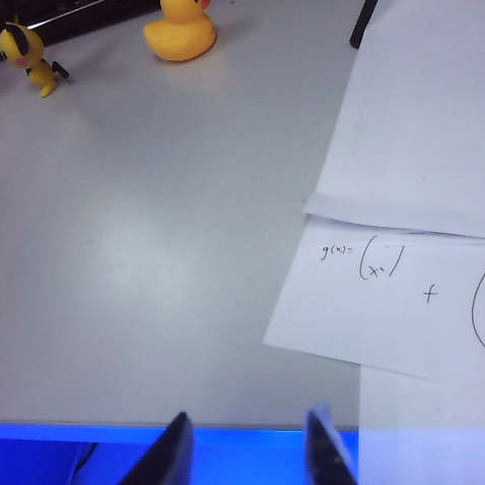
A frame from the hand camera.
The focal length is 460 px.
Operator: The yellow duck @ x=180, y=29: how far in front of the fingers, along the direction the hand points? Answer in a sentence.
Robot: Counting only the direction the gripper points, the yellow duck @ x=180, y=29 is ahead of the jaw tips by 11.2 inches.
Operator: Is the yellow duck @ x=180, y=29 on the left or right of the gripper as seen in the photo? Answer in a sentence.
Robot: To reach the yellow duck @ x=180, y=29, the hand has to go left.
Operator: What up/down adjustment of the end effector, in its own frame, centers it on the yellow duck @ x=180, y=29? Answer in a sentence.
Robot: The up/down offset of the yellow duck @ x=180, y=29 from the tool axis, in the tool frame, is 1.5 inches up.
